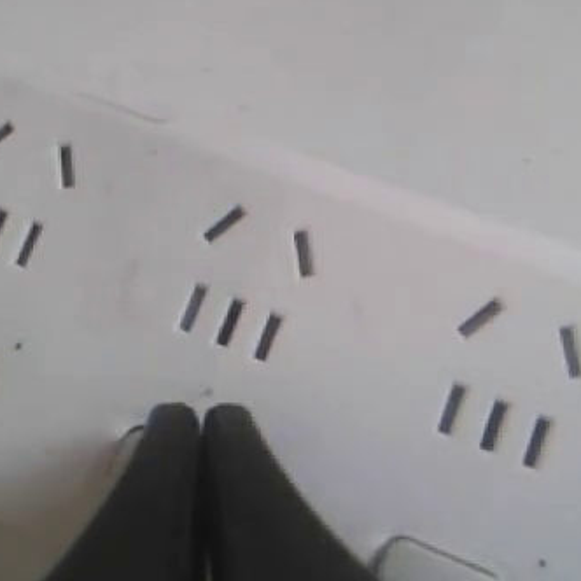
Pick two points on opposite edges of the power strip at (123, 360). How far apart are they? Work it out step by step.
Actual size ≈ 5.5 cm
Edges: (72, 505), (204, 133)
Size in the image = √((204 − 72)² + (505 − 133)²) = 395 px
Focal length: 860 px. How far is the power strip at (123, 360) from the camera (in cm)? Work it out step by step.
Depth = focal length × actual size ÷ size in the image = 860 × 5.5 ÷ 395 = 12.0 cm
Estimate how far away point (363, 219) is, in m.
0.121
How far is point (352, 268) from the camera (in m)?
0.119
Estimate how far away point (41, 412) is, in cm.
11.5
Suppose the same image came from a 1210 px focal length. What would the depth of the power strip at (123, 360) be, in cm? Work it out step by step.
Depth = focal length × actual size ÷ size in the image = 1210 × 5.5 ÷ 395 = 16.8 cm
